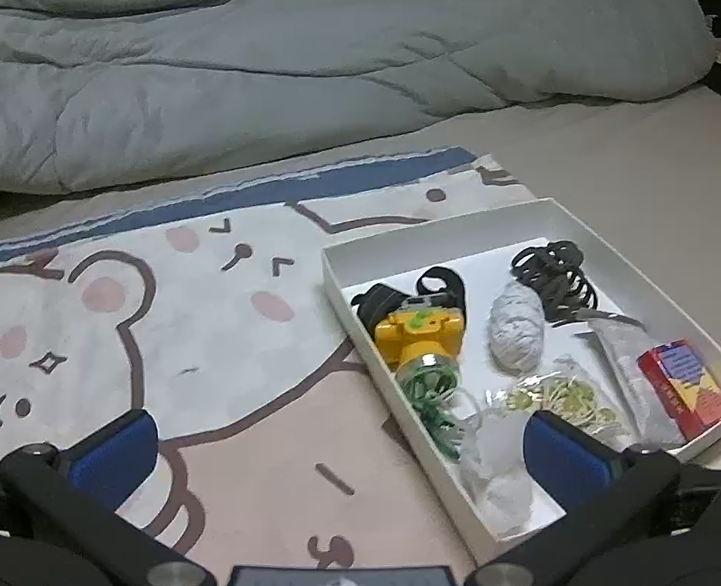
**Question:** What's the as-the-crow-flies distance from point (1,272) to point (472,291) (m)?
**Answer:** I get 0.499 m.

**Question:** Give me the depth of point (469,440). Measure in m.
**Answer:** 0.355 m from the camera.

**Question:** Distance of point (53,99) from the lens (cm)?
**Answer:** Point (53,99) sits about 64.2 cm away.

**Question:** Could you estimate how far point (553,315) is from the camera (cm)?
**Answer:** Around 50.6 cm.

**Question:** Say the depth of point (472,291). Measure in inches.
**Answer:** Close to 21.1 in.

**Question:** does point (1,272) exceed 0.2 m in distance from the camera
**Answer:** yes

